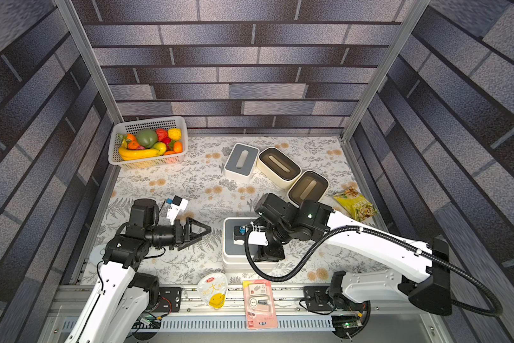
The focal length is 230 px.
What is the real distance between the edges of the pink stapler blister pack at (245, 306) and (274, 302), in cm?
9.6
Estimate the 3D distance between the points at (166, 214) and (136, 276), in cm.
20.6
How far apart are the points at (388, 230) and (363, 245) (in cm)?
66.4
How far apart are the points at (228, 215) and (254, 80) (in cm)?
60.5
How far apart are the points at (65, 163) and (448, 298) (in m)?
1.045
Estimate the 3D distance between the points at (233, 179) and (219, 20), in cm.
63.9
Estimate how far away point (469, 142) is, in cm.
63.0
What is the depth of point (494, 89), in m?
0.572
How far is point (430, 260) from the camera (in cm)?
40.9
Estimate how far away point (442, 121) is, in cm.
71.2
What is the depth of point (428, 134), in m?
0.760
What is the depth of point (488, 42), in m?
0.585
